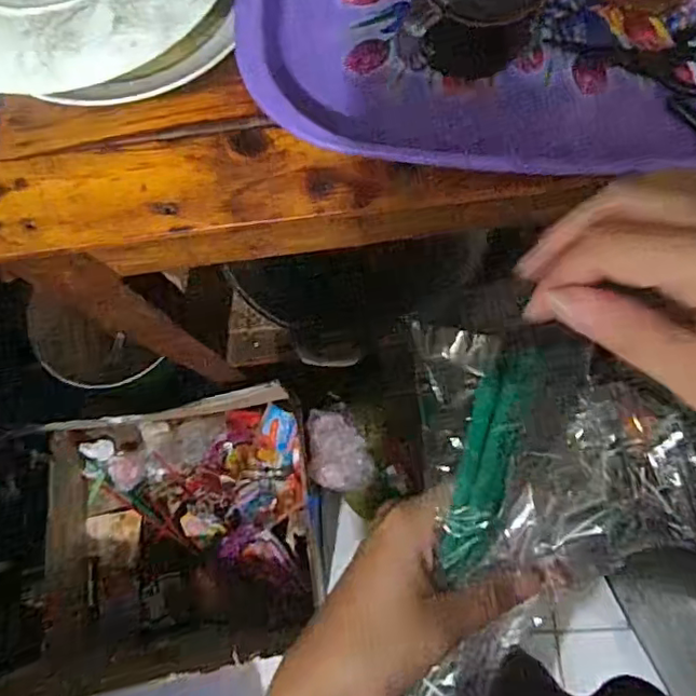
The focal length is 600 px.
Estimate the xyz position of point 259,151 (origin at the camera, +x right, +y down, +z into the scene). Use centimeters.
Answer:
(-5.4, -12.1, 34.8)

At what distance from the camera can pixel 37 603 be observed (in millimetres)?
1076

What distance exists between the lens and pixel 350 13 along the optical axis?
1.171 ft

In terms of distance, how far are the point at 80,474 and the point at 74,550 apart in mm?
123

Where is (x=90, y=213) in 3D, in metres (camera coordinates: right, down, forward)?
(-0.149, -0.081, 0.340)

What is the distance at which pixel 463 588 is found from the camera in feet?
1.003

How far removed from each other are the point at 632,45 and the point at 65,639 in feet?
3.911

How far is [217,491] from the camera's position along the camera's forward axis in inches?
44.64

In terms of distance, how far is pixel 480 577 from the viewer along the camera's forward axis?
30.5cm

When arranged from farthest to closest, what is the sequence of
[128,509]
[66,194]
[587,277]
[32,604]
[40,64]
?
[128,509] → [32,604] → [66,194] → [40,64] → [587,277]

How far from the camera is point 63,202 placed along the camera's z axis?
34.1 cm

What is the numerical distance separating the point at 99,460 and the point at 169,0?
1061mm

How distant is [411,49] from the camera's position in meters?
0.349

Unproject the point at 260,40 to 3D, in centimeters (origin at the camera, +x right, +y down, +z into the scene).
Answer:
(-5.1, -18.1, 32.1)

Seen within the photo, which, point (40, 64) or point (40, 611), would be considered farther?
point (40, 611)

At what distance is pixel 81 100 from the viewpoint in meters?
0.337

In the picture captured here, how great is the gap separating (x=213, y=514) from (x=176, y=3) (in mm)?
956

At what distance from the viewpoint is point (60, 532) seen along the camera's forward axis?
1123 millimetres

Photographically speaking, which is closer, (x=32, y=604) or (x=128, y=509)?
(x=32, y=604)

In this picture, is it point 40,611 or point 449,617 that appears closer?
point 449,617

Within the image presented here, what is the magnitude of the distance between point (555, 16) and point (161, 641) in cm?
111.4

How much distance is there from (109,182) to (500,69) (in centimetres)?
24.9

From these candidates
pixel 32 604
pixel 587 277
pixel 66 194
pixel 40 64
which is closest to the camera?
pixel 587 277
